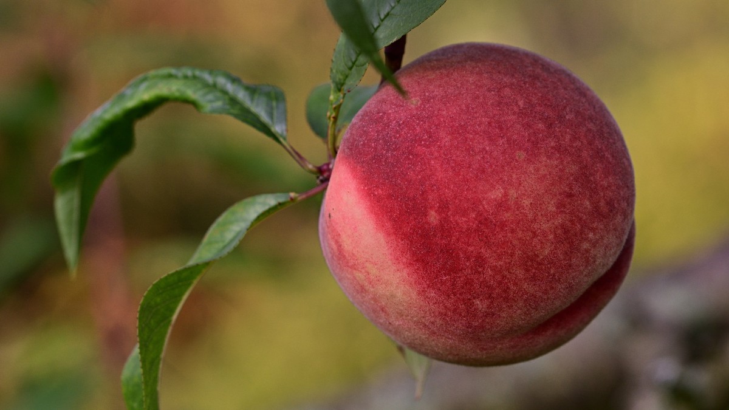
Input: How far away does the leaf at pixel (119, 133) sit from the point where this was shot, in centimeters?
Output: 25.8
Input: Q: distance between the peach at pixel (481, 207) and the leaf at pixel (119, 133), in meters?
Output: 0.111
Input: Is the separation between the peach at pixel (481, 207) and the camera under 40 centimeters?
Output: Yes.
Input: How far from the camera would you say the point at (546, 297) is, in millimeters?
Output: 196
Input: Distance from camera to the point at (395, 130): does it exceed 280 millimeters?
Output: No.
